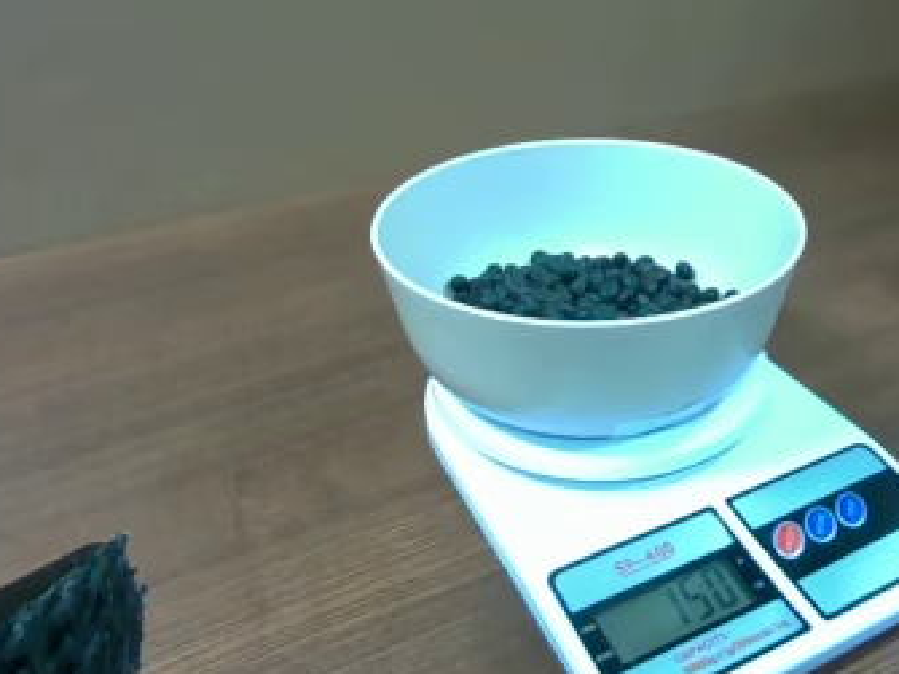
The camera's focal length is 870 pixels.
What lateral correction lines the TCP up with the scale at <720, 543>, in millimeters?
The side offset from the fingertips to the scale at <720, 543> works out to 53 mm right.

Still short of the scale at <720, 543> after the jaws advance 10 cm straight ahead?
Yes.

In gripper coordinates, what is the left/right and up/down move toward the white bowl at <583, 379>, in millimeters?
Aligning the claw with the white bowl at <583, 379> in the gripper's own frame takes 6 mm right and 79 mm down.

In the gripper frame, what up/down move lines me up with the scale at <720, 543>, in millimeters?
For the arm to point straight at the scale at <720, 543>, its up/down shift in gripper coordinates is 138 mm down.

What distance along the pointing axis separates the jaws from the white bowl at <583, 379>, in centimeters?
The gripper's remaining advance to be level with the white bowl at <583, 379> is 17.2 cm.

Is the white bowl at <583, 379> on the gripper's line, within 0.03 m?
No.

